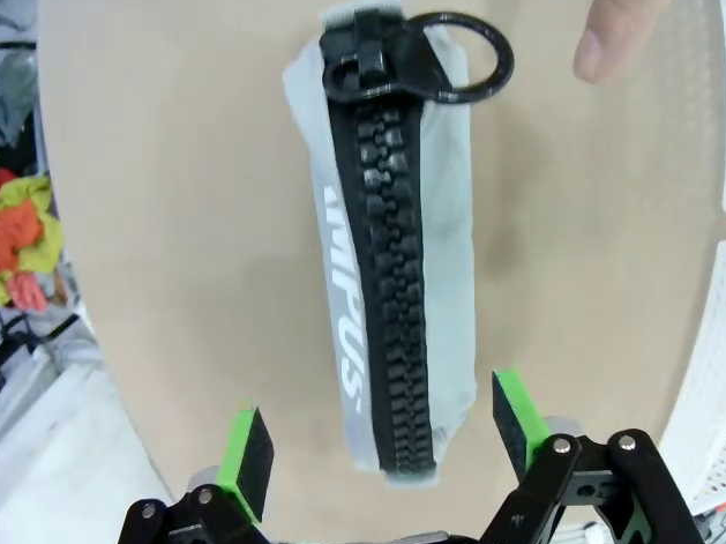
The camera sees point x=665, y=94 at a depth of 177 millimeters.
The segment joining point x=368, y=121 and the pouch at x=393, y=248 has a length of 39 millimeters.
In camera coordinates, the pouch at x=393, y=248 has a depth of 126 millimeters.
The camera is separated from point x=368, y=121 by 118 millimeters.
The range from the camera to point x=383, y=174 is 120 millimeters.
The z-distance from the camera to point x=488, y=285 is 228 millimeters.
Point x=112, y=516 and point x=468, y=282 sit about 1605 millimeters from each other.
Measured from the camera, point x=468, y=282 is 220 millimeters away.
